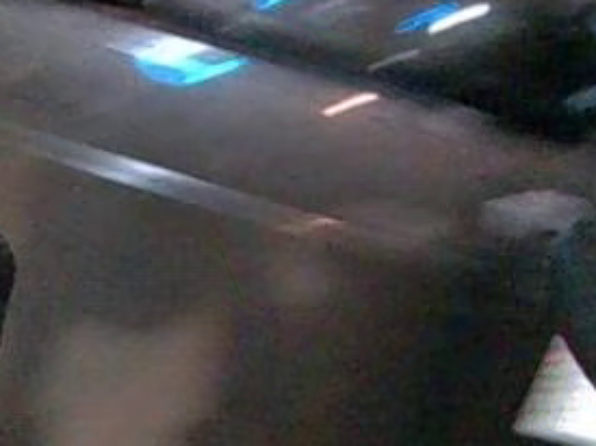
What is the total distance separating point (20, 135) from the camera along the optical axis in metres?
0.302

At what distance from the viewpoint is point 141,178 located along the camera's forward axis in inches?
11.85

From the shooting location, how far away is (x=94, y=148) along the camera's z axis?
0.300m

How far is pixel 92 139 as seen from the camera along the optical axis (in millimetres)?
300

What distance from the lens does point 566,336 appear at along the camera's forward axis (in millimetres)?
102

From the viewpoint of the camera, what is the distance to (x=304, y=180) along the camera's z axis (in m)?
0.299

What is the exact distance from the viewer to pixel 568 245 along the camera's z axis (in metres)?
0.100

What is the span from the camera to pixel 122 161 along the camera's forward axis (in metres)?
0.301
